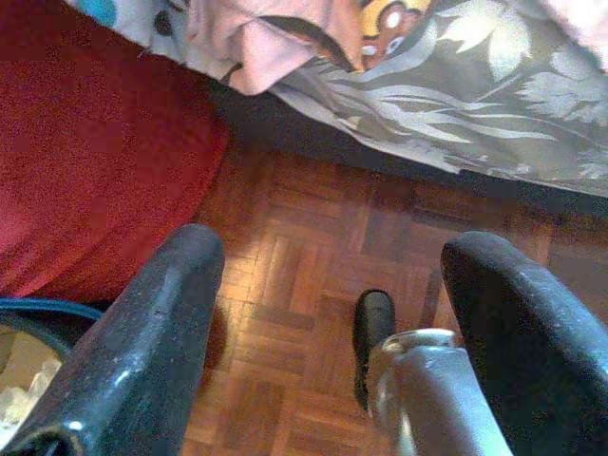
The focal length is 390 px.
Prompt: Compared with the spot at pixel column 532, row 313, is the spot at pixel column 329, row 320 closer to the camera? Reply YES or NO.
Response: NO

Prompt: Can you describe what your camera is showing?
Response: Your dark gripper fingers are over a brown wooden floor, with patterned fabrics at the top, a large red object on the left and part of a blue-rimmed container at the lower left.

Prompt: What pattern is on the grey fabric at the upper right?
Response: It has a pattern of pale leaves.

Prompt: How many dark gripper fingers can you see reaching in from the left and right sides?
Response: There are two dark gripper fingers.

Prompt: The spot at pixel column 311, row 96 — depth? Answer in m.
Response: 0.400 m

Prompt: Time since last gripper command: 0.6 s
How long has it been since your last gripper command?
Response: 0.6 s

Prompt: How much distance separates the camera from the spot at pixel column 350, row 60? Answer in m.
Response: 0.249 m

Prompt: Judging by depth only, is the spot at column 85, row 161 nearer to the viewer than the parquet floor at column 304, row 286? Reply YES or NO.
Response: YES

